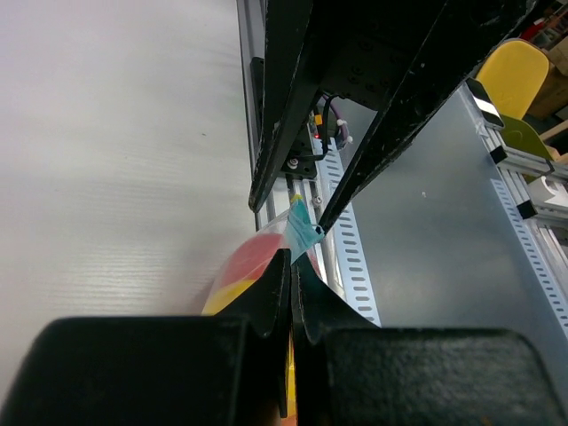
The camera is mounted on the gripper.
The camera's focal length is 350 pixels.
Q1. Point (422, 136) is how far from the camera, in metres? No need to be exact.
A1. 0.60 m.

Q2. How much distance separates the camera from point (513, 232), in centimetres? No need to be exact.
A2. 59 cm.

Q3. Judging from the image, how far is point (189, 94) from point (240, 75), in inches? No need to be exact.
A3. Somewhere around 4 in.

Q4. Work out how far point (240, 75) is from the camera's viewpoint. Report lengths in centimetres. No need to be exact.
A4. Looks like 47 cm.

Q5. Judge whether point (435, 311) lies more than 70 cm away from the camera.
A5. No

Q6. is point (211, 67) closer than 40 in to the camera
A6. Yes

